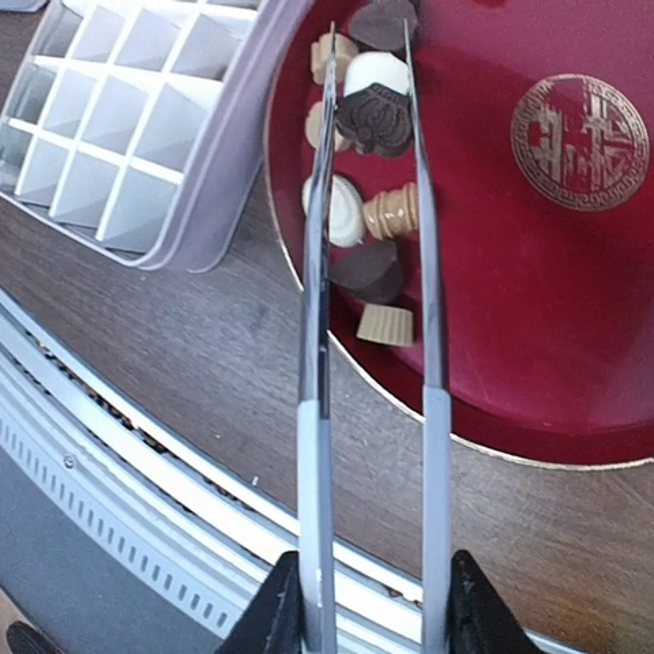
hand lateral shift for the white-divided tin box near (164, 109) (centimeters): 10.5 to the left
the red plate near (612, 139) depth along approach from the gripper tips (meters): 0.147
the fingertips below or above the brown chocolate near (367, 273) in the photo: below
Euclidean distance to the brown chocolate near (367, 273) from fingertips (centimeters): 13.2
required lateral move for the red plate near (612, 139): right
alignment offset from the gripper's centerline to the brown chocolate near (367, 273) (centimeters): 0.3 to the left; 2.7 up
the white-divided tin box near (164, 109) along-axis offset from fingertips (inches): 6.4
